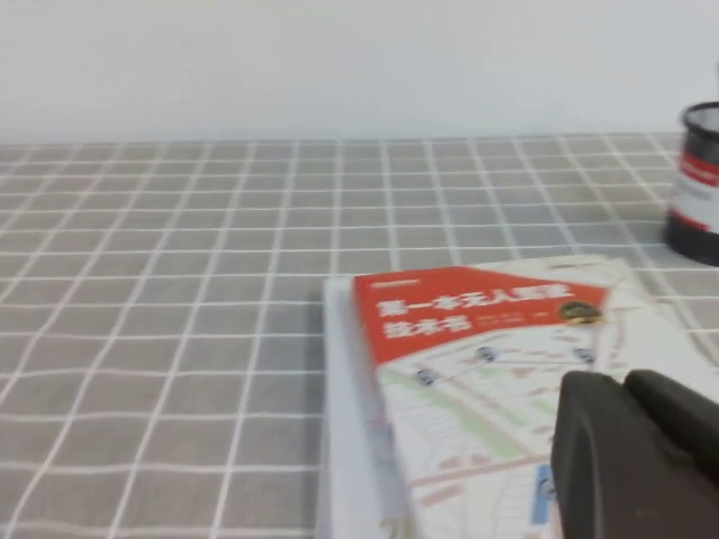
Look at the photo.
Tell me the distance between the map book @ 472,338 and the spot at 453,377. -> around 3.7 cm
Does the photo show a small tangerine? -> no
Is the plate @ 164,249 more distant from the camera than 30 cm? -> plate not visible
Compared with the spot at 506,352, is the spot at 226,45 farther from the camera? -> yes
